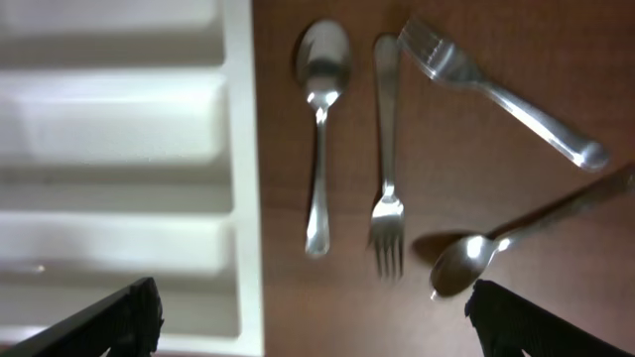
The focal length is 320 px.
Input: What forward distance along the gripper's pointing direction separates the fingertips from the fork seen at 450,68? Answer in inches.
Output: About 7.5 inches.
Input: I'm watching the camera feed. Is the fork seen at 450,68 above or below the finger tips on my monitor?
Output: In the image, the fork seen at 450,68 is above the finger tips.
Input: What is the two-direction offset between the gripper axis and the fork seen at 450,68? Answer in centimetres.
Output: The in-plane displacement from the gripper axis to the fork seen at 450,68 amounts to 10.4 centimetres to the right and 4.5 centimetres up.
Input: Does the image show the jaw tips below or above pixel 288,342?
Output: The jaw tips appear above pixel 288,342 in the image.
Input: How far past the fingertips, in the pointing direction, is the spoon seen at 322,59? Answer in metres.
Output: 0.198 metres from the fingertips.
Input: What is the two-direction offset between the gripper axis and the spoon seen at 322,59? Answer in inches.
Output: Move 0.2 inches to the right and 2.0 inches up.
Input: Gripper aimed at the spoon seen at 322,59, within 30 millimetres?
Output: no
